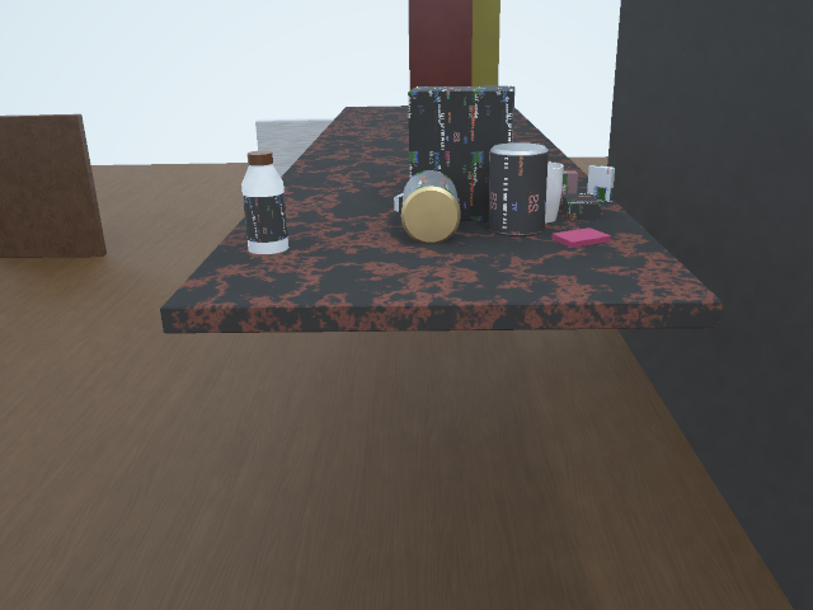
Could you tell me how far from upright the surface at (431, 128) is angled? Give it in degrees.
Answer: Around 0°
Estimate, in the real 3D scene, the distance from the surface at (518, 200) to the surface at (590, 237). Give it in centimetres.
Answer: Around 10 cm
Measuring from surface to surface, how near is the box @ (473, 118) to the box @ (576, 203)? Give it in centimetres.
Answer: Around 7 cm
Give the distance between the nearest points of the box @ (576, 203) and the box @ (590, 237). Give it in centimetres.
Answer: Around 7 cm
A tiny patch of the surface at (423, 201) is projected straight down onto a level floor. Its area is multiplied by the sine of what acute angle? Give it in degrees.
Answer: Around 0°
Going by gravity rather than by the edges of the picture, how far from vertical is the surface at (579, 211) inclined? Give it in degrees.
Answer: Around 1°
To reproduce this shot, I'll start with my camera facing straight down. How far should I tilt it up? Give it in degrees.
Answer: Around 69°
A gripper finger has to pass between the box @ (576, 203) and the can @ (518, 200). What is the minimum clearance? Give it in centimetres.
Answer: Around 5 cm
